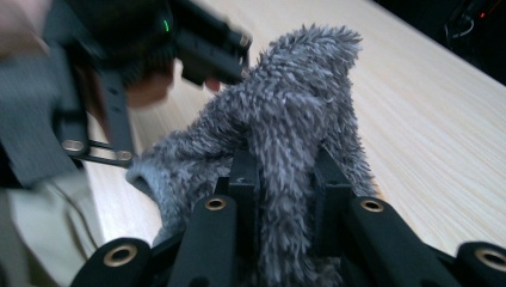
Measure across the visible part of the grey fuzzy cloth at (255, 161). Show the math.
Real span ~ 10.8 cm
Endpoints: (126, 174), (363, 151)
Span in pixels = sqrt((363 - 126)**2 + (174 - 151)**2) = 238 px
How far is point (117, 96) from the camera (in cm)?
13.7
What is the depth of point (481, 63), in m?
1.469
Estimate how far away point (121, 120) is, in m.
0.134
